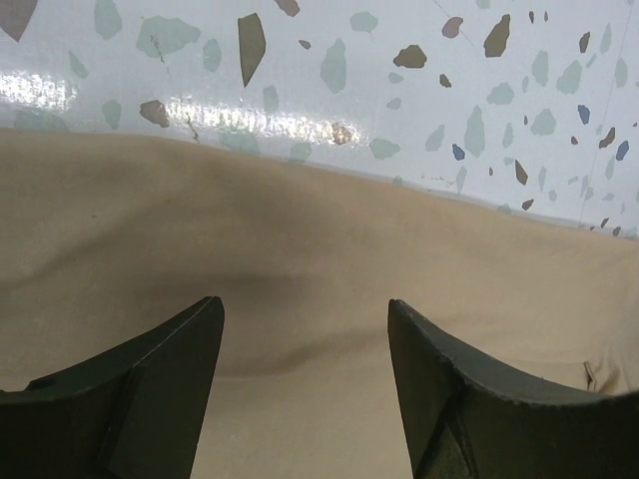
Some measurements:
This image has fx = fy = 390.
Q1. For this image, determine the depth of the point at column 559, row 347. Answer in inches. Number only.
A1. 12

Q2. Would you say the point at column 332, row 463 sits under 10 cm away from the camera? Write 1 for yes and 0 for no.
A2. 0

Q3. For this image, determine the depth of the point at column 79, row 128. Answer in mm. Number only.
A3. 135

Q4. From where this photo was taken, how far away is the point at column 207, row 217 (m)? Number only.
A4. 0.16

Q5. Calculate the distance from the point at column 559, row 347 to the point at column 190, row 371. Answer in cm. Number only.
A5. 29

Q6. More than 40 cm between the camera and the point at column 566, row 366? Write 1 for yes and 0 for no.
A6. 0

